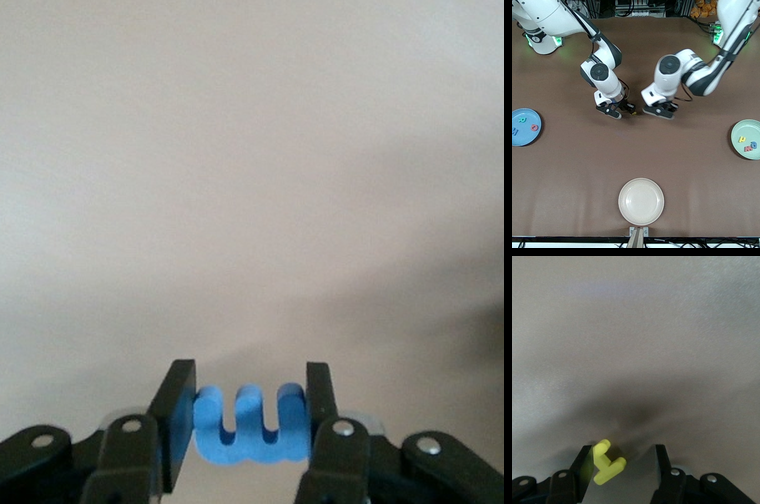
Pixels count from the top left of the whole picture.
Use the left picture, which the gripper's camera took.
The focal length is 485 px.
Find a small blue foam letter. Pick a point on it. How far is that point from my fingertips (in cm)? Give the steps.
Where the fingertips would meet: at (249, 402), depth ≈ 16.4 cm
Small blue foam letter: at (246, 424), depth ≈ 14.7 cm
Forward = object depth - fingertip depth = 14.7 - 16.4 = -1.7 cm
Right of the fingertips ≈ 0.0 cm
Down from the fingertips ≈ 0.0 cm
Distance = √(forward² + right² + down²) = √((-1.7)² + 0.0² + 0.0²) = 1.7 cm
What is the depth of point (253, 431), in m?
0.15
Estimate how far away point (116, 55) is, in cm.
23.6
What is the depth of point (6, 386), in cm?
25.4
